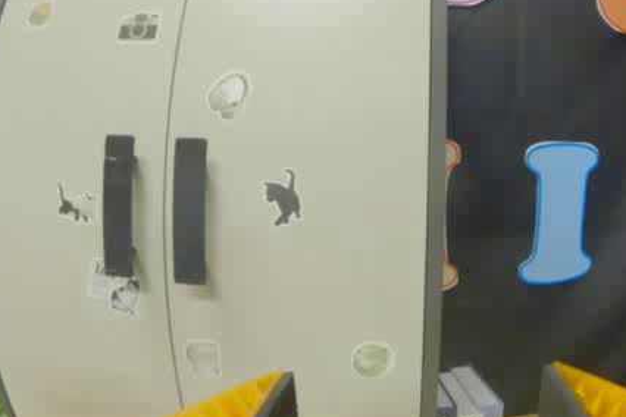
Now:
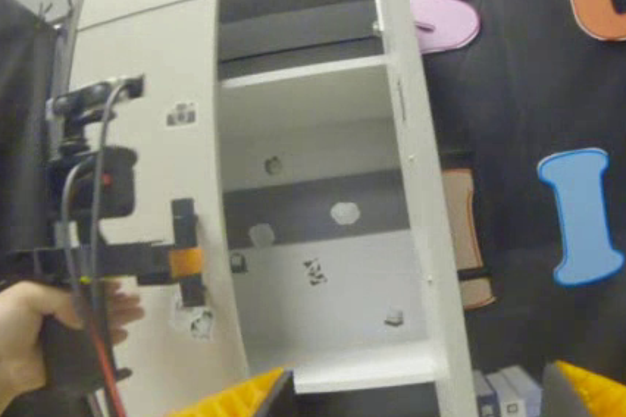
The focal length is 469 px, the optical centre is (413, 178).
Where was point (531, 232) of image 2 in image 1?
[504, 221]
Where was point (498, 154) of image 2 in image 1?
[487, 131]
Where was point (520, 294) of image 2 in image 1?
[479, 285]
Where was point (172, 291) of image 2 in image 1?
[93, 249]
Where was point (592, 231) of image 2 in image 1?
[567, 230]
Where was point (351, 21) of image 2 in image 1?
out of view
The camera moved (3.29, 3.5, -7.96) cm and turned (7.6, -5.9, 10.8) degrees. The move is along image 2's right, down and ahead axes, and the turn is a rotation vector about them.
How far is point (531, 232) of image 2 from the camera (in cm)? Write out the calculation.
Same point in image 1: (504, 221)
Lens distortion: too large to triangulate
Estimated depth ≈ 87.9 cm
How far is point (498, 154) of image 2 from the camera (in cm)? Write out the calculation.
Same point in image 1: (487, 131)
Lens distortion: too large to triangulate
Estimated depth ≈ 90.5 cm
